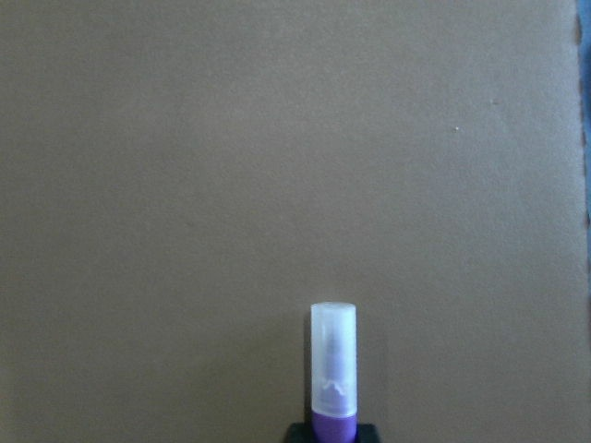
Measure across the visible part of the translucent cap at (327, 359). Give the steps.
True span ≈ 1.5 cm
Opposite edges: (311, 359), (355, 359)
Apparent span = 355 − 311 = 44 px
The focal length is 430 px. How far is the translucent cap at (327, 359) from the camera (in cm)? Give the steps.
Depth = focal length × true span / apparent span = 430 × 1.5 / 44 = 14.7 cm
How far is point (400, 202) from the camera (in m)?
0.165
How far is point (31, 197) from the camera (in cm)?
14.4
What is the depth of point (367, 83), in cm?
16.6
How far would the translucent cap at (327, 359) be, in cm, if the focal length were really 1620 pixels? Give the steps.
Depth = focal length × true span / apparent span = 1620 × 1.5 / 44 = 55.2 cm
